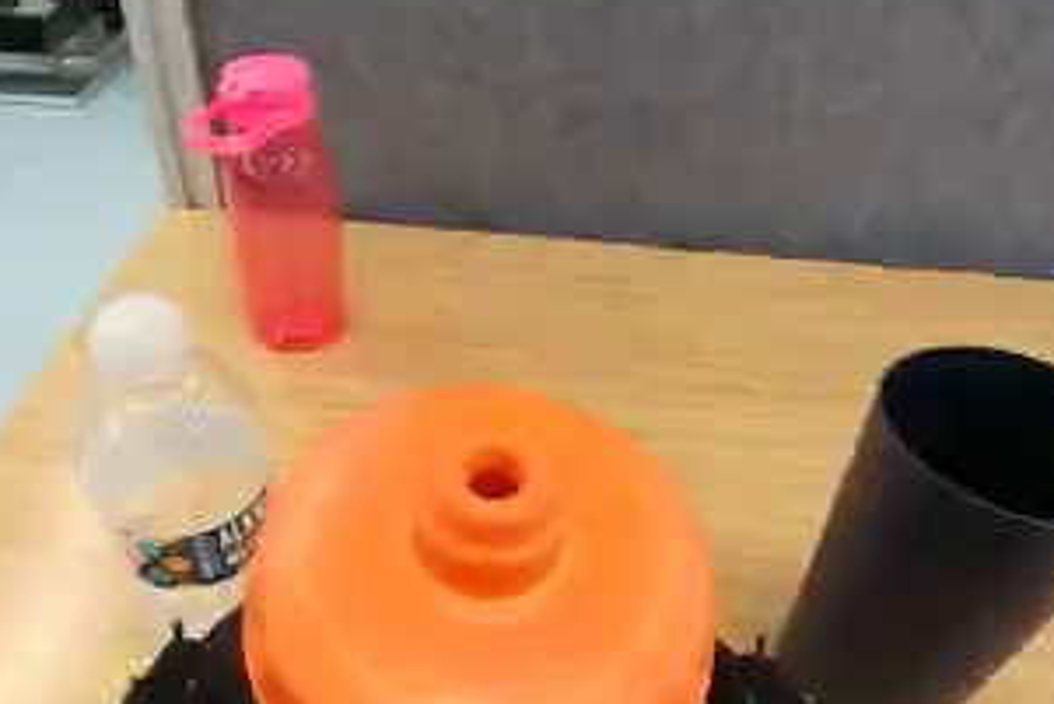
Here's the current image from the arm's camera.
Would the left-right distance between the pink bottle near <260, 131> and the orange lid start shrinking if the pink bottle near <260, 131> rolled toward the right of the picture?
yes
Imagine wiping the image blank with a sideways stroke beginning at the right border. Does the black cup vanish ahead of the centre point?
yes
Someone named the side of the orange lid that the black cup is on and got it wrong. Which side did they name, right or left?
left
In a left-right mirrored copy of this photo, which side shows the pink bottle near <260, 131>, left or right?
right
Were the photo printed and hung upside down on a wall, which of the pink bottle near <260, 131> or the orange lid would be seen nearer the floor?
the pink bottle
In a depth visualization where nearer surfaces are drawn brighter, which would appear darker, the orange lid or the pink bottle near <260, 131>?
the pink bottle
